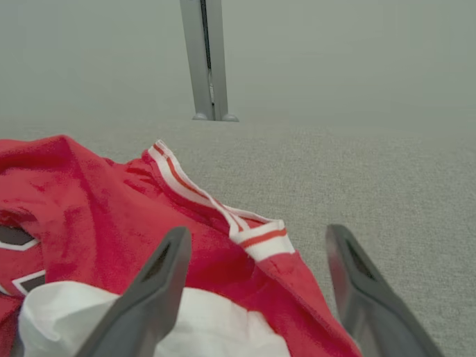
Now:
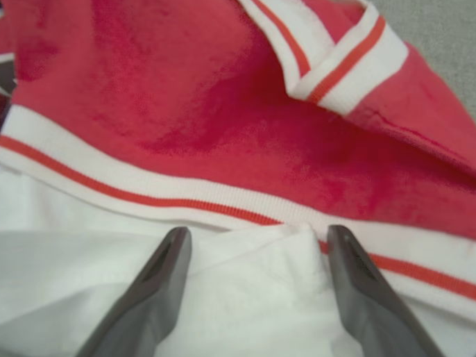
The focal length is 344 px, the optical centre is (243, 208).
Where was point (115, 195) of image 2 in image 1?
out of view
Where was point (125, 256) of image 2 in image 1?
out of view
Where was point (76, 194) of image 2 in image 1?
out of view
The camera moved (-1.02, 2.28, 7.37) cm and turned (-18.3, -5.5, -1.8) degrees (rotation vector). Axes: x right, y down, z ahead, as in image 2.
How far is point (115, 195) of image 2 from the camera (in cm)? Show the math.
In image 1: out of view, so can't triangulate
Depth ≈ 11.6 cm
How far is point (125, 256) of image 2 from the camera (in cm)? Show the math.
In image 1: out of view, so can't triangulate
Depth ≈ 10.6 cm
